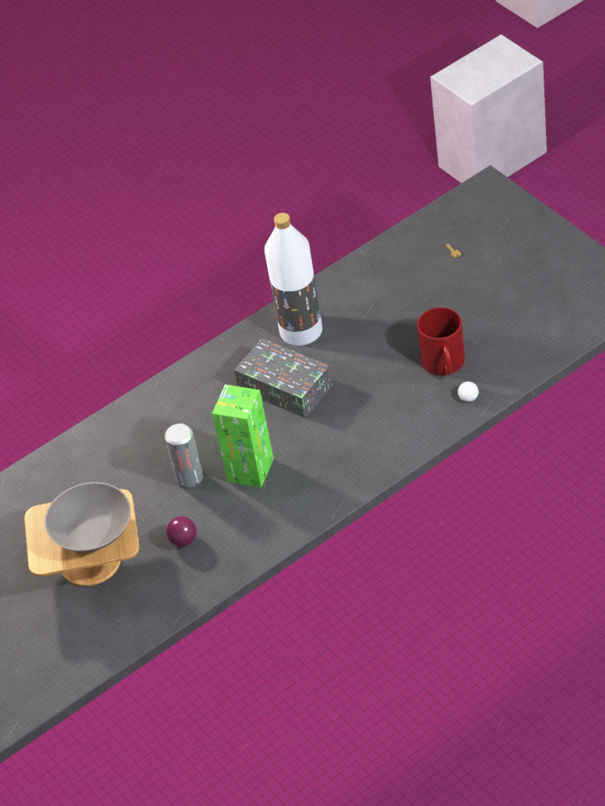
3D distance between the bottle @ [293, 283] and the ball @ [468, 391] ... 40 cm
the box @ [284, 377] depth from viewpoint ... 402 cm
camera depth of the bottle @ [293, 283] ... 402 cm
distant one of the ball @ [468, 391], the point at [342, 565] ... the point at [342, 565]
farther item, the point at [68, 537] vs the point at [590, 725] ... the point at [590, 725]
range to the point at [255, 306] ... 541 cm
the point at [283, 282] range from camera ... 402 cm
